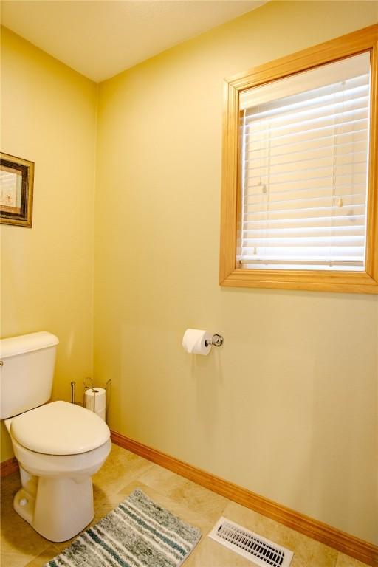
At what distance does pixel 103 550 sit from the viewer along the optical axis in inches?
53.6

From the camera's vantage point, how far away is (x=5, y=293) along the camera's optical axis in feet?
5.85

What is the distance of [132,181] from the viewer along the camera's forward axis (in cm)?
204

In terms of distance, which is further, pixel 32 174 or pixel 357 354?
pixel 32 174

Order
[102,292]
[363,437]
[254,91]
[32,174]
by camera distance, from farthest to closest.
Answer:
[102,292]
[32,174]
[254,91]
[363,437]

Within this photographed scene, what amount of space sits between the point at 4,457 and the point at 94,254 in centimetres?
133

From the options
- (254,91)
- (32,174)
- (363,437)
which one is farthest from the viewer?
(32,174)

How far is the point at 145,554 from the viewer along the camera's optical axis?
136 centimetres

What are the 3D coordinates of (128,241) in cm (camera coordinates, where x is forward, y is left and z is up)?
(207, 39, 27)

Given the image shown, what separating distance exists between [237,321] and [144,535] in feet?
3.49

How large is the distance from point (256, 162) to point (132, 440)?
1850 millimetres

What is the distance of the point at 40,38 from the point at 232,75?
1.12 metres

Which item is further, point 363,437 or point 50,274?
point 50,274

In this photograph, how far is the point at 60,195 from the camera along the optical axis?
6.73ft

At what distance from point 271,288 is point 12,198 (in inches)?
58.6

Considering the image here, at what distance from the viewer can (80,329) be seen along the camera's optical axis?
222 cm

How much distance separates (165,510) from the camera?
159cm

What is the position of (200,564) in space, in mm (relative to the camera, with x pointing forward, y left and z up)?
(1312, -47, -1153)

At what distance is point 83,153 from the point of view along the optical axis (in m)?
2.18

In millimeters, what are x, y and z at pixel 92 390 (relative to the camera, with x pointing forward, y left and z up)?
(2113, 637, -705)

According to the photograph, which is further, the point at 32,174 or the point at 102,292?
the point at 102,292

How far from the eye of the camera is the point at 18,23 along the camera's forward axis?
169cm

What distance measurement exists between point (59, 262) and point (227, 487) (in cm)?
164
